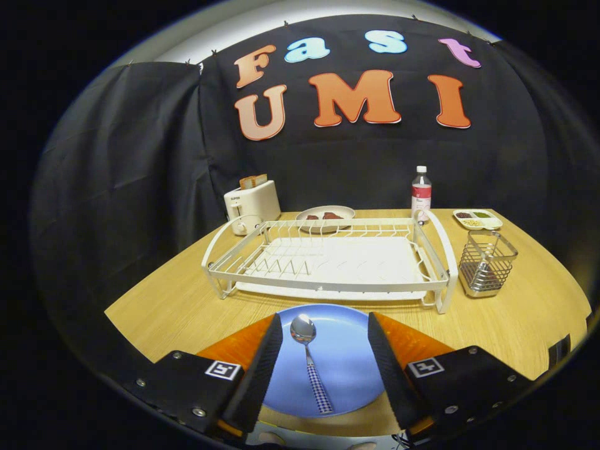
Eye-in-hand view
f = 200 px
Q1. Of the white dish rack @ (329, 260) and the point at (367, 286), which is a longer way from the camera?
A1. the white dish rack @ (329, 260)

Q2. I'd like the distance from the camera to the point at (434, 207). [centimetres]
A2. 70.8 centimeters

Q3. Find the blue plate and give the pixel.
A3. (342, 362)

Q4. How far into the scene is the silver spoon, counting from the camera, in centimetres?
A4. 20.4 centimeters

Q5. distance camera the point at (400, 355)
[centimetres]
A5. 7.6 centimeters

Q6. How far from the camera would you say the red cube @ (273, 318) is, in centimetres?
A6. not visible

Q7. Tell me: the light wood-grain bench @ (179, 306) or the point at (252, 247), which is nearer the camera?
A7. the light wood-grain bench @ (179, 306)

